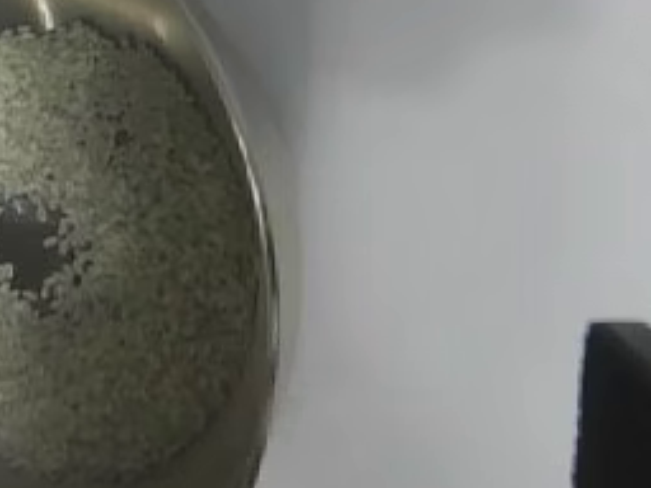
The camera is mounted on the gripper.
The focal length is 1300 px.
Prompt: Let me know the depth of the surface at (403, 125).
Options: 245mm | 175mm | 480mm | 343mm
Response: 343mm

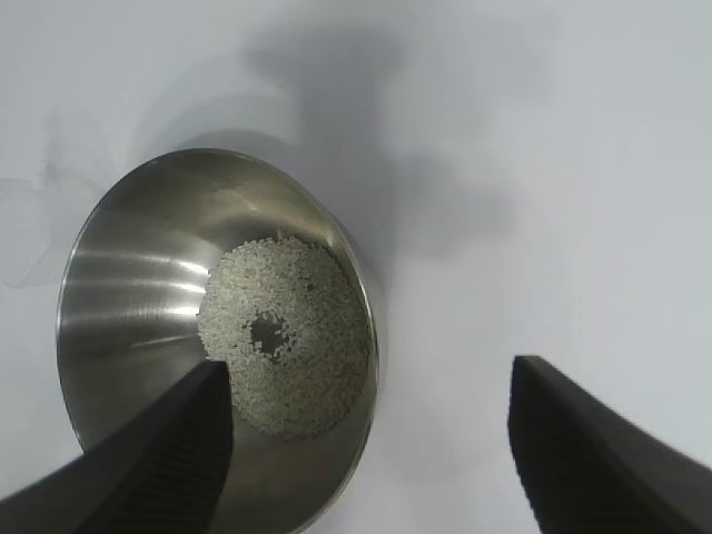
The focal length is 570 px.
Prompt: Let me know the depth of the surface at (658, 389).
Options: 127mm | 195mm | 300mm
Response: 300mm

